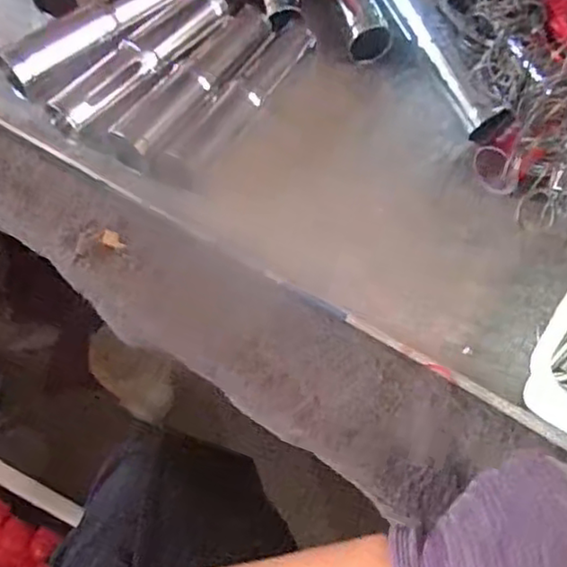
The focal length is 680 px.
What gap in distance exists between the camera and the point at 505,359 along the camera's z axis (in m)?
0.347

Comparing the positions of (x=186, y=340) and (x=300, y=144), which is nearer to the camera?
(x=186, y=340)

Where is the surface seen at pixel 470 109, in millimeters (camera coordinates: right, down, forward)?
(112, -104, 409)

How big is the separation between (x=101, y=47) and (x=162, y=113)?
0.059 m

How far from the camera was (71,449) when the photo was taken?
0.861m

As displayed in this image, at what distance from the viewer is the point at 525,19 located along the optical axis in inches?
16.02

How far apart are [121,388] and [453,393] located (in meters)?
0.471

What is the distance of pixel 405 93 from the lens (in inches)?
17.01

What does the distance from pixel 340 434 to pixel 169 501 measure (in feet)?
0.455

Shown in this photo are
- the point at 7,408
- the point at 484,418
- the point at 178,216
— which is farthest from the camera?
the point at 7,408

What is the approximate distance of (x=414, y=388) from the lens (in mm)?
339

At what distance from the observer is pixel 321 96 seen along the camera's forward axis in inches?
16.87

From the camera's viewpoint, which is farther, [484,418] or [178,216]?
[178,216]

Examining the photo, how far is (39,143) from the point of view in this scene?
0.390 metres

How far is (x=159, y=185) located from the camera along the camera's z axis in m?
0.384

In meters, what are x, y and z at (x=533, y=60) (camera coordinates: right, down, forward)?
(0.147, -0.131, 0.401)

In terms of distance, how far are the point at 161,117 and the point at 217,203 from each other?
0.183ft

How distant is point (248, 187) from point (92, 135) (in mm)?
92

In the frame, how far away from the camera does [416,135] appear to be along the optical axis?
1.372 ft

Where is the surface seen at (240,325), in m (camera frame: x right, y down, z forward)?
(-0.022, 0.022, 0.351)

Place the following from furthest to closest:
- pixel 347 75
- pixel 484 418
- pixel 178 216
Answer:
1. pixel 347 75
2. pixel 178 216
3. pixel 484 418

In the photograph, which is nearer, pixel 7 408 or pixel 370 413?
pixel 370 413

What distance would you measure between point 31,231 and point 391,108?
0.742ft
